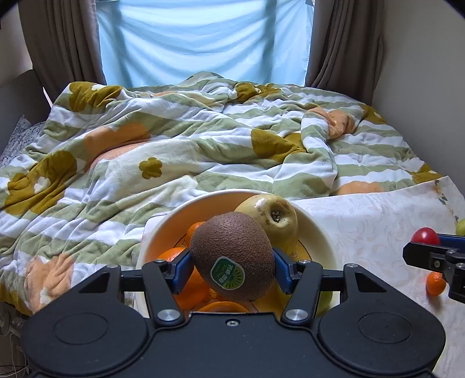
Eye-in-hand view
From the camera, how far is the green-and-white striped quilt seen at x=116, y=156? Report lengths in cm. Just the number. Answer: 56.9
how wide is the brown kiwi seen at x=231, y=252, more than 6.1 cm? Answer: no
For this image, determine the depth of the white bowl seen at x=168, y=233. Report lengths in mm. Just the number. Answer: 218
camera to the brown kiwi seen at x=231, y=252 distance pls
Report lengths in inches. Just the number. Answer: 4.5
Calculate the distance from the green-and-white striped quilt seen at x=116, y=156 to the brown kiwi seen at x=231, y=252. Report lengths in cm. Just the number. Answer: 59.2
